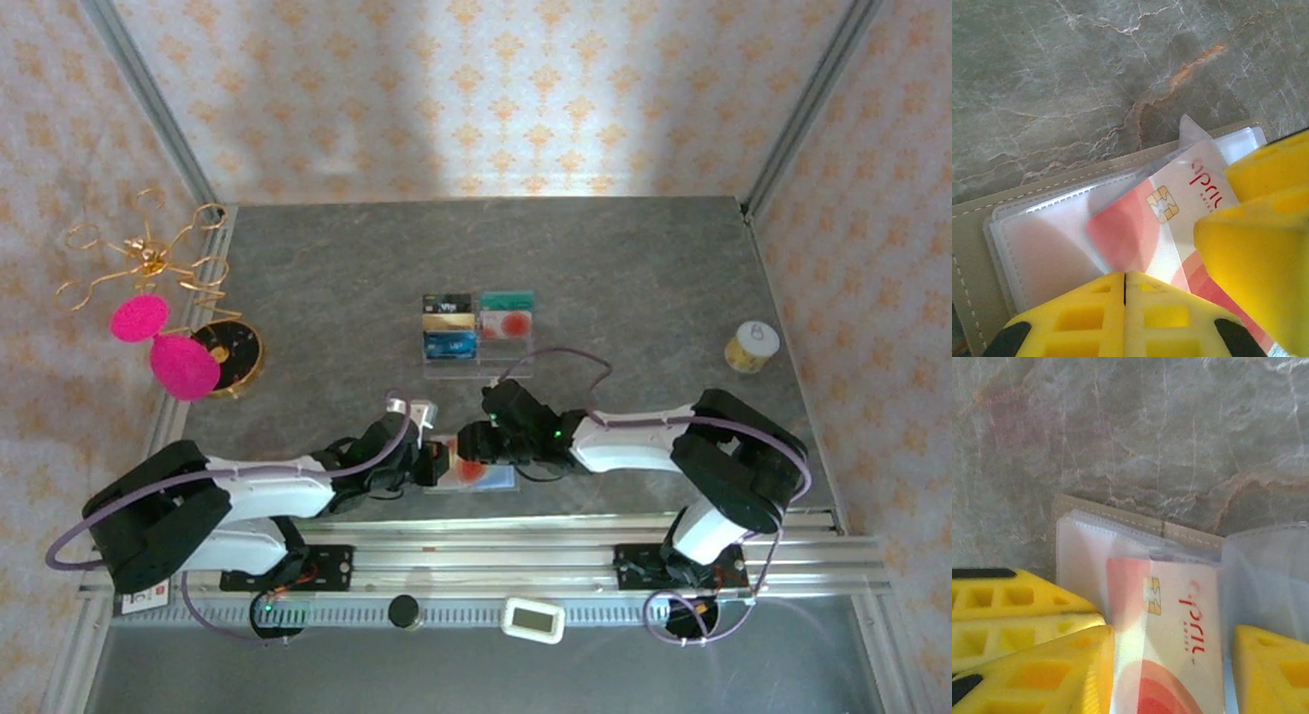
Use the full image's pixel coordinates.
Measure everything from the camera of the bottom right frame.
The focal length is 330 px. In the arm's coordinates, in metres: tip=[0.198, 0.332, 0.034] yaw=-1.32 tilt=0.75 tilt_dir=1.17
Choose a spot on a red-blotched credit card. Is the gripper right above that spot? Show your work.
Red-blotched credit card: pixel (1170, 600)
Spot straight below the gripper: (1176, 639)
Gap right in the image ≈ -0.002 m
Gap up in the image ≈ 0.012 m
Image right, in the arm's axes = (cos(yaw), sin(yaw)) = (cos(-1.32), sin(-1.32)) = (0.248, -0.969)
Image up, in the arm's axes = (-sin(yaw), cos(yaw)) = (0.969, 0.248)
Move = gap right * image right + gap up * image up = -0.002 * (0.248, -0.969) + 0.012 * (0.969, 0.248) = (0.011, 0.005) m
Goal = tip + move = (0.198, 0.332) + (0.011, 0.005) = (0.209, 0.337) m
Length of the move = sqrt(0.011^2 + 0.005^2) = 0.012 m
Lined up (within 0.02 m)? 0.012 < 0.02, so yes
